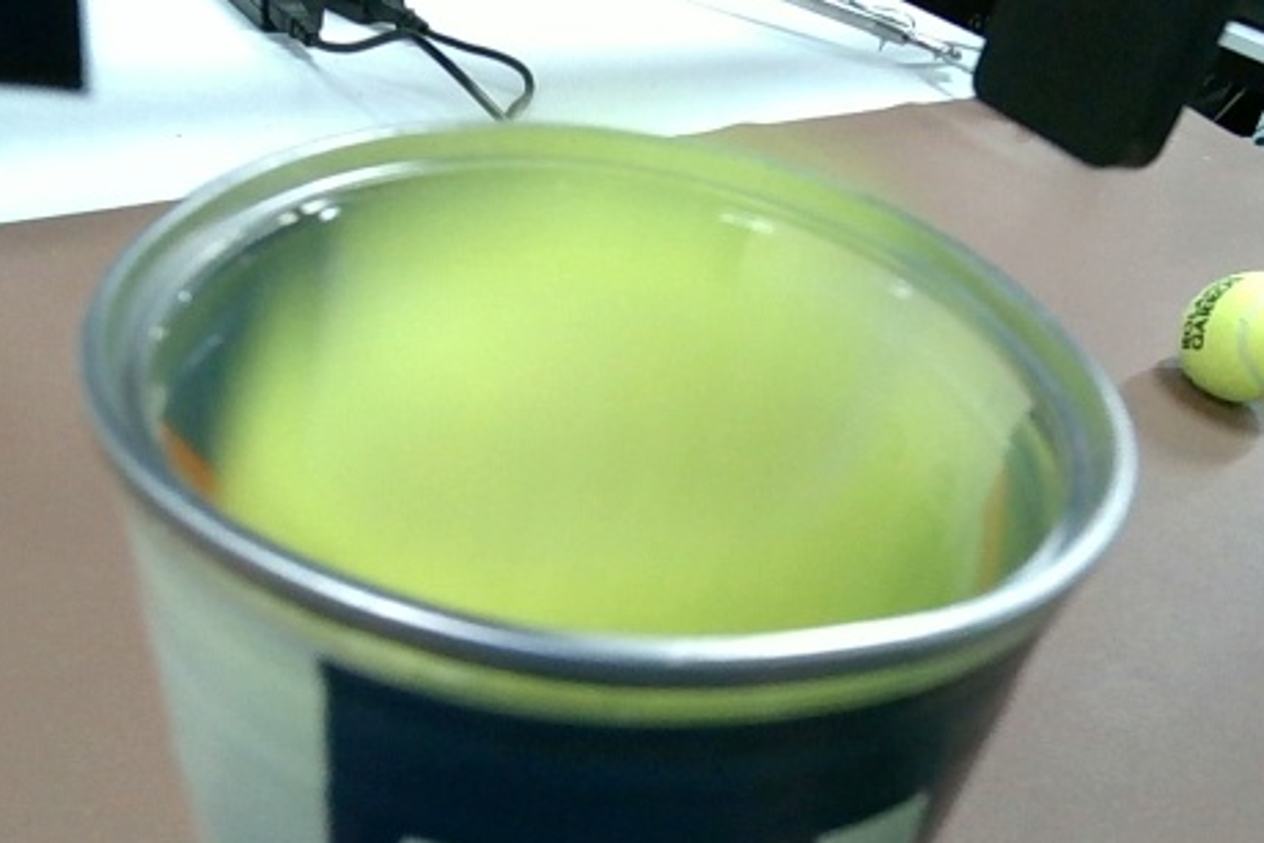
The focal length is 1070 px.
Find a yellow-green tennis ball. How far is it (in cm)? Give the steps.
Position in the image: (1259, 325)
Edges: (1254, 273), (1254, 399)
Size in pixels = 399 - 273 = 126 px
Real size ≈ 6.6 cm
Depth = focal length · real size / size in pixels = 1070 · 6.6 / 126 = 56.0 cm
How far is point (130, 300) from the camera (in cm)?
8.3
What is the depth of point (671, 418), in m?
0.13
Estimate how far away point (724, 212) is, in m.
0.12
